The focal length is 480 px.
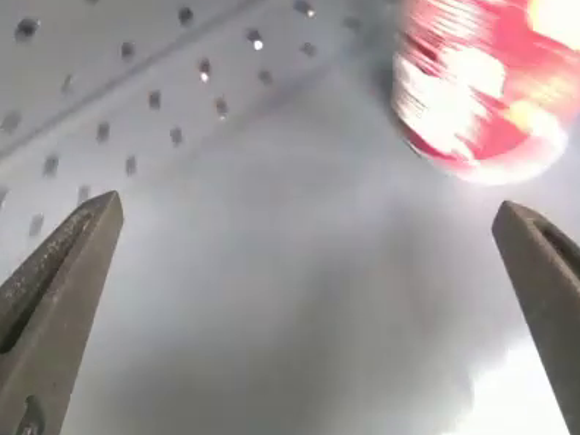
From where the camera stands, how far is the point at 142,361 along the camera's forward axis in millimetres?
179

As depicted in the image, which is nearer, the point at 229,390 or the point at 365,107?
the point at 229,390

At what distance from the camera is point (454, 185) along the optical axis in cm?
19.9

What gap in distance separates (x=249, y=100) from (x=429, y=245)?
0.10m

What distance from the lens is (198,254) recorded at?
0.649ft

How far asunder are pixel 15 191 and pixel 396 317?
155 millimetres

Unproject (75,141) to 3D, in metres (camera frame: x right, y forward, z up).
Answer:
(-0.084, 0.184, 0.030)

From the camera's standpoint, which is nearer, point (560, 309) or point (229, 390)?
point (560, 309)

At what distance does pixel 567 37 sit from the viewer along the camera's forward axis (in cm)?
14.6

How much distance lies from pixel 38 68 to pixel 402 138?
14.4 cm

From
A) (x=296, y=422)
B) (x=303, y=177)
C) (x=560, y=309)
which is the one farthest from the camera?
(x=303, y=177)

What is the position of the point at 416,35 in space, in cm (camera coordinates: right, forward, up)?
(4.3, 16.7, 6.1)

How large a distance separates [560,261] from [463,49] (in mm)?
83

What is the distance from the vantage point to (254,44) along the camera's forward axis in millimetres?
201

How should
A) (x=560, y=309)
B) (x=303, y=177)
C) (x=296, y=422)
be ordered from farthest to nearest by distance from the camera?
(x=303, y=177) > (x=296, y=422) > (x=560, y=309)

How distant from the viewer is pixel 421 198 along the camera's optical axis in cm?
19.8

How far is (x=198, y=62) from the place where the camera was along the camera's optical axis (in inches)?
7.56

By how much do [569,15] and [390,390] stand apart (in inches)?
4.98

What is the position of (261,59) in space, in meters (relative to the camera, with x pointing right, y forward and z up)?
(-0.012, 0.209, 0.068)

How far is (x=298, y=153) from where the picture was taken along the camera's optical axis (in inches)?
8.47

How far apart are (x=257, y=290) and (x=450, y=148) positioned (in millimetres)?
95

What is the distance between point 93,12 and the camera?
6.11 inches

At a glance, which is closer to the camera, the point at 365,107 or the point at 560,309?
the point at 560,309
